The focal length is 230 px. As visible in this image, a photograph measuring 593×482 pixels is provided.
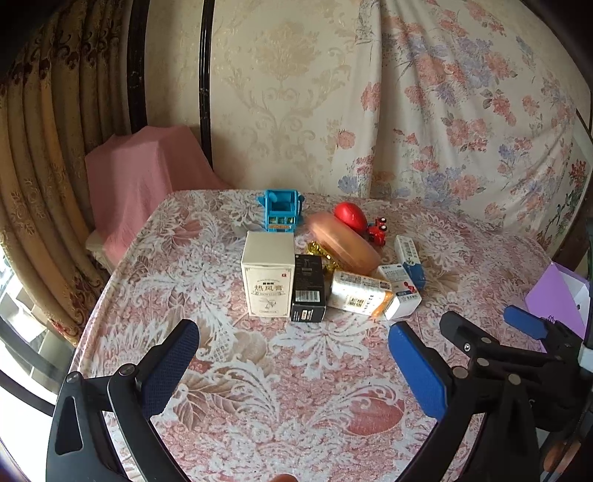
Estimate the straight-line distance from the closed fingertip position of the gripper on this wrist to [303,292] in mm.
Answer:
132

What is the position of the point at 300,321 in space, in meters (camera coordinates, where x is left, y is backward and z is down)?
(-0.009, -0.272, 0.079)

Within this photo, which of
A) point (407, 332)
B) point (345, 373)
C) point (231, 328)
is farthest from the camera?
point (231, 328)

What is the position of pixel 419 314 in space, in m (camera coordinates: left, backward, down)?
(-0.185, -0.289, 0.085)

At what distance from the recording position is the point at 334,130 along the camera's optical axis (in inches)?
26.79

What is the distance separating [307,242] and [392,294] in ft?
0.586

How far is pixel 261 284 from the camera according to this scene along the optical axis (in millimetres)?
230

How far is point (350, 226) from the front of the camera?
1.226 feet

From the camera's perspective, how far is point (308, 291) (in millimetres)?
262

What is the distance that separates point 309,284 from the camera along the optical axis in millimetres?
270

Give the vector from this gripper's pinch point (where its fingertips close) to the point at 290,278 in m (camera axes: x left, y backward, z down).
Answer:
(0.002, -0.096, -0.013)

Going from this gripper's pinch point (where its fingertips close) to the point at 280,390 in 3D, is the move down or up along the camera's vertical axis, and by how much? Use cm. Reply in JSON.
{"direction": "down", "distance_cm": 10.6}

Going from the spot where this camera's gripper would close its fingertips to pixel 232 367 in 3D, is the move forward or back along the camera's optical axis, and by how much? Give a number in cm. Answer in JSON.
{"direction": "forward", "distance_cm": 9.6}

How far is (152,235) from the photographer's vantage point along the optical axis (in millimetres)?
375

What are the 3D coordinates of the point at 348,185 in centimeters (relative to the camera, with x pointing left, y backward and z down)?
(-17.4, -67.4, -22.0)

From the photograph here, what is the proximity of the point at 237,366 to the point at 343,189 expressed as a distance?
2.054ft

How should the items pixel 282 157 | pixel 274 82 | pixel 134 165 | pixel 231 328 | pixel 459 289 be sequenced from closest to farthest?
1. pixel 231 328
2. pixel 459 289
3. pixel 134 165
4. pixel 274 82
5. pixel 282 157

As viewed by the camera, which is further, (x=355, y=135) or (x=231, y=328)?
(x=355, y=135)

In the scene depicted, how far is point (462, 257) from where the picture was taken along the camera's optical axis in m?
0.386

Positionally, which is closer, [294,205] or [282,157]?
[294,205]

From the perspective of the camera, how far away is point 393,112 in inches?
21.25

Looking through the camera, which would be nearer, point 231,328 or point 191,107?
point 231,328

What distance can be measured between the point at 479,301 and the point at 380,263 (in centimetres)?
21.4

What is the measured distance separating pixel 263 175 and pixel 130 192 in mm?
481

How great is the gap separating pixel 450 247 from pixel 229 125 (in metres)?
0.765

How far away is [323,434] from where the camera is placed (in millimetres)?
177

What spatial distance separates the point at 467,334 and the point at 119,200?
2.680 ft
